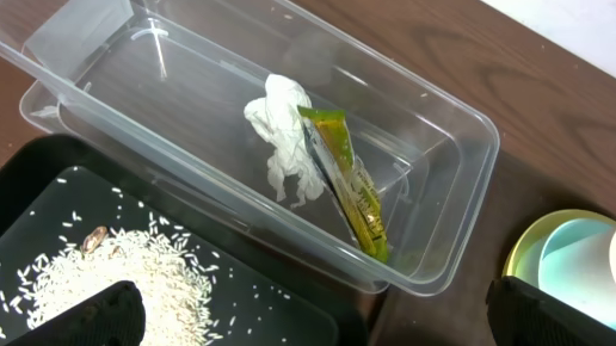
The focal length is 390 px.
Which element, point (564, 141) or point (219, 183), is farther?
point (564, 141)

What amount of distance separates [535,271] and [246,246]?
0.232 metres

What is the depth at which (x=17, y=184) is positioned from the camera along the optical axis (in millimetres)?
280

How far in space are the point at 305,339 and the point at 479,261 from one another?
16.8 centimetres

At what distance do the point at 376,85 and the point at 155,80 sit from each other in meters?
0.193

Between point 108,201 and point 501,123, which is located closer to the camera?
point 108,201

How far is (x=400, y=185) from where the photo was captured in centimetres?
34.9

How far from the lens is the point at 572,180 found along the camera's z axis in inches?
15.47

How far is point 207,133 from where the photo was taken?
33.3 centimetres

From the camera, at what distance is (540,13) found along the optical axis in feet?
1.432

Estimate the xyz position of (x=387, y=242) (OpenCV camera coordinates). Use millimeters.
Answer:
(66, 58, 324)

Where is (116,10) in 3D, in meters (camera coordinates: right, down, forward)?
(-0.159, -0.135, 0.317)

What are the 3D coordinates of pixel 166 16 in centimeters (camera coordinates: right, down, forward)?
(-12.7, -14.1, 34.5)

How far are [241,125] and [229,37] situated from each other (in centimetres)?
7.7

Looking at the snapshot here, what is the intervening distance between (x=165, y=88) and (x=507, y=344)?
32.6 cm

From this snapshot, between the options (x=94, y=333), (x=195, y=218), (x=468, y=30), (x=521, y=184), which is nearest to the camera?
(x=94, y=333)

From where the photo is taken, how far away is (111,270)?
282 mm

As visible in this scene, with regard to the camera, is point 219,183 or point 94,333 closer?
point 94,333

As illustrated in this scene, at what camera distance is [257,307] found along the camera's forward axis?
0.293 meters

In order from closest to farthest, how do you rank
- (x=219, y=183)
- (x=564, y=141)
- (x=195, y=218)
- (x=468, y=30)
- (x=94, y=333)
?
(x=94, y=333) < (x=219, y=183) < (x=195, y=218) < (x=564, y=141) < (x=468, y=30)

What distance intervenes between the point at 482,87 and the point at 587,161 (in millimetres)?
136

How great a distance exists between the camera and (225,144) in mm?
332

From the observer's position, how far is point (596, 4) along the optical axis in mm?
401
